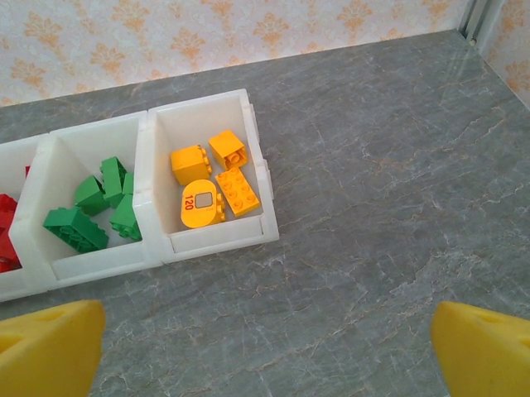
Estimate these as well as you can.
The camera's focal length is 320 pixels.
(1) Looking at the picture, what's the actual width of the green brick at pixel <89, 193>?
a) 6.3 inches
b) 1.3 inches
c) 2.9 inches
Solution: b) 1.3 inches
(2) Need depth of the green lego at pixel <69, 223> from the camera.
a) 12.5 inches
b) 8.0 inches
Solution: a) 12.5 inches
